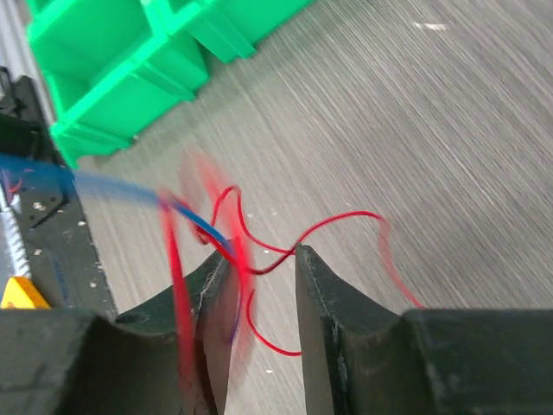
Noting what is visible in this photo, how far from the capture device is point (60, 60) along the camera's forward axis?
1.279 ft

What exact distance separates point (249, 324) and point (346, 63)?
229mm

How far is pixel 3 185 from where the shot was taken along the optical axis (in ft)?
1.565

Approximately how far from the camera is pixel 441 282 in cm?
25.5

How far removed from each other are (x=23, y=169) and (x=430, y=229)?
0.457 metres

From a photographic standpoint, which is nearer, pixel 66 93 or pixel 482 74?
pixel 482 74

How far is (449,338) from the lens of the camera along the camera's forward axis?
3.3 cm

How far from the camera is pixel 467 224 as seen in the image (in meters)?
0.253

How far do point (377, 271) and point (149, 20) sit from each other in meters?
0.261

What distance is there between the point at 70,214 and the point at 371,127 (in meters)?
0.338

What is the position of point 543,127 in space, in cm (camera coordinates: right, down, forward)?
(17.3, -5.2, 24.2)

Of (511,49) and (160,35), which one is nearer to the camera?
(511,49)

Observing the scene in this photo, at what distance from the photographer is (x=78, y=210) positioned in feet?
1.353

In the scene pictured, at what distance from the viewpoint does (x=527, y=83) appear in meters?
0.249

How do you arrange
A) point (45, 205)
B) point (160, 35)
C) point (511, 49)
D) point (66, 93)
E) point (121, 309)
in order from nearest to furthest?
point (511, 49) → point (160, 35) → point (121, 309) → point (66, 93) → point (45, 205)

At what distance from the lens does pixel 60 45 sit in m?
0.375

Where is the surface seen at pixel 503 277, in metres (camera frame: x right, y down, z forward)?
(0.146, 0.045, 0.240)

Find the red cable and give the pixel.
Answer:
(336,217)
